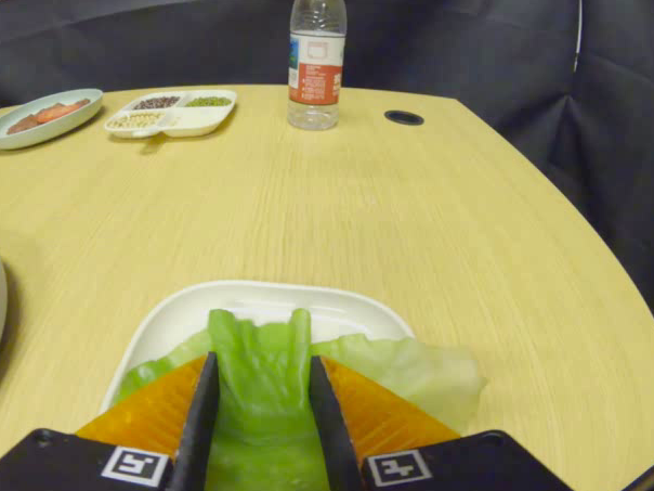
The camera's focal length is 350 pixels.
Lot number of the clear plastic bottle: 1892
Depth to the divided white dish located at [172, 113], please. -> 41 centimetres
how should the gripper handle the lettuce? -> Use a light, steady grip so the leaves don't get crushed or torn.
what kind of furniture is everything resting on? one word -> Table
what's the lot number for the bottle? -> The bottle's lot number is 1892.
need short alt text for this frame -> Gripper holding lettuce over a white dish
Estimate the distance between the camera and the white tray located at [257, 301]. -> 19 centimetres
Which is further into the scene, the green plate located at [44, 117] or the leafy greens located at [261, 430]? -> The green plate
